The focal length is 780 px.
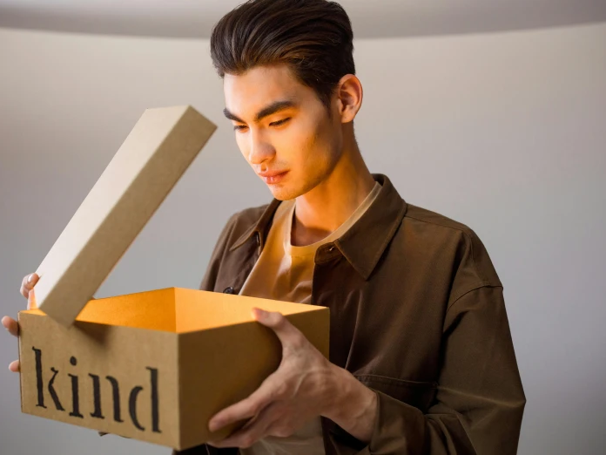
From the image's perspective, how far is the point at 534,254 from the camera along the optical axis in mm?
2151

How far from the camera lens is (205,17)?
2159mm

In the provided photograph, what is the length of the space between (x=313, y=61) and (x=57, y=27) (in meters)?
1.33

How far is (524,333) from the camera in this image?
2.16 m

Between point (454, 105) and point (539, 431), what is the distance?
93 centimetres

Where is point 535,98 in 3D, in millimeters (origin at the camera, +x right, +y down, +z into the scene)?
(635, -351, 2139)

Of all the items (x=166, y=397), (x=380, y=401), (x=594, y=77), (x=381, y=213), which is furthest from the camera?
(x=594, y=77)

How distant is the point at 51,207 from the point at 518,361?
140 centimetres

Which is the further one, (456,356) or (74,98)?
(74,98)

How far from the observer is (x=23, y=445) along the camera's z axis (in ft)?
7.45

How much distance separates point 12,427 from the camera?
2254 mm

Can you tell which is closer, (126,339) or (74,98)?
(126,339)

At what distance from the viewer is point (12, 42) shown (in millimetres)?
2210

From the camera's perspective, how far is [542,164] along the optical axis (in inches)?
84.2

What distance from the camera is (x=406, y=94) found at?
2250 millimetres

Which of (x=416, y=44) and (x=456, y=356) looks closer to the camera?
(x=456, y=356)

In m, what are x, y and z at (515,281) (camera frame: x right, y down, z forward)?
(0.59, 0.15, 2.17)

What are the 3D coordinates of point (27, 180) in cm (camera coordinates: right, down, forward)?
(-80, -14, 226)

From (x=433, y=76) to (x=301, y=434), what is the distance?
138 cm

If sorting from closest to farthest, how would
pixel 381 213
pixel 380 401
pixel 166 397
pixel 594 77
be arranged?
pixel 166 397 < pixel 380 401 < pixel 381 213 < pixel 594 77

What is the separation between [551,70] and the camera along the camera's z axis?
83.5 inches

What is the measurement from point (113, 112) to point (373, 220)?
132 cm

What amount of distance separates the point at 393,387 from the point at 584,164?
1.21m
